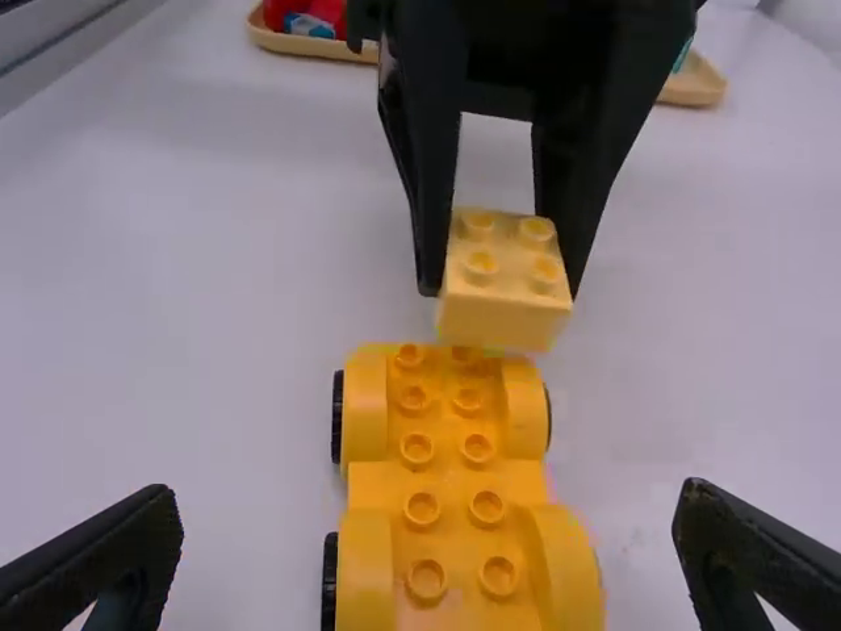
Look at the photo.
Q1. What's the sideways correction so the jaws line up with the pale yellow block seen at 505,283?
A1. 2.0 centimetres to the right

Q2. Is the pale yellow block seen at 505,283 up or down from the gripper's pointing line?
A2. up

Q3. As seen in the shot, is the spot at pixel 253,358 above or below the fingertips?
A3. above

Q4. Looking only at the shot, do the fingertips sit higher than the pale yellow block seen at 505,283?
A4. no

